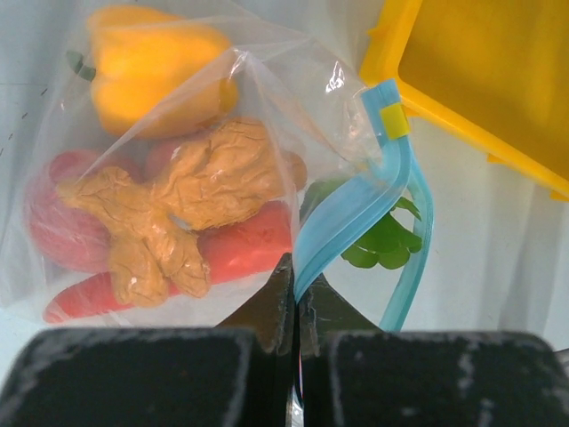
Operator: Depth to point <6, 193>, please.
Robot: ~25 centimetres.
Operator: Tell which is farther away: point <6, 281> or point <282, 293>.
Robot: Point <6, 281>.
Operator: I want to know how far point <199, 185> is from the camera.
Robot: ~22 centimetres.
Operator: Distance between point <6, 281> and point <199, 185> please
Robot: ~16 centimetres.
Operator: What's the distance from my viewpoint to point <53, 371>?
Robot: ~3 centimetres.
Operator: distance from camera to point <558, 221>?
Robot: ~47 centimetres.
